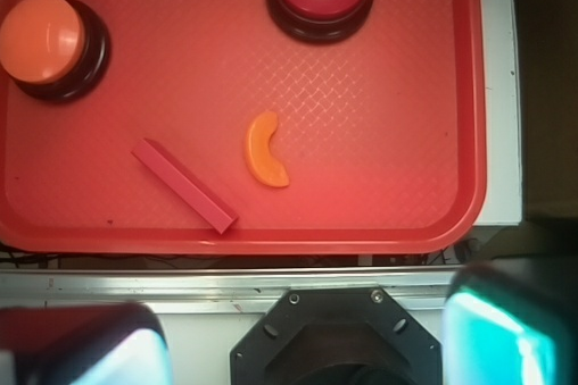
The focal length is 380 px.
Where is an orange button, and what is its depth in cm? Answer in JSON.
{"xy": [47, 42], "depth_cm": 26.6}
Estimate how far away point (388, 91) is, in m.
0.305
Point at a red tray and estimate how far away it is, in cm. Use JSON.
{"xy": [440, 82], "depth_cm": 30.7}
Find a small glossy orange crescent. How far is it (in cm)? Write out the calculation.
Position in the image: (266, 149)
Edge pixels: (258, 116), (270, 187)
Apparent size = sqrt((270 - 258)^2 + (187 - 116)^2) = 72 px
Real size ≈ 5.6 cm
Distance from the camera = focal length * real size / apparent size = 380 * 5.6 / 72 = 29.6 cm
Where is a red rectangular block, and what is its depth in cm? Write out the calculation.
Position in the image: (183, 185)
Edge pixels: (139, 142), (230, 225)
Apparent size = sqrt((230 - 139)^2 + (225 - 142)^2) = 123 px
Real size ≈ 9.0 cm
Distance from the camera = focal length * real size / apparent size = 380 * 9.0 / 123 = 27.8 cm
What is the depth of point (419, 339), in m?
0.259
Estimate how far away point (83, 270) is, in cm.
28.8
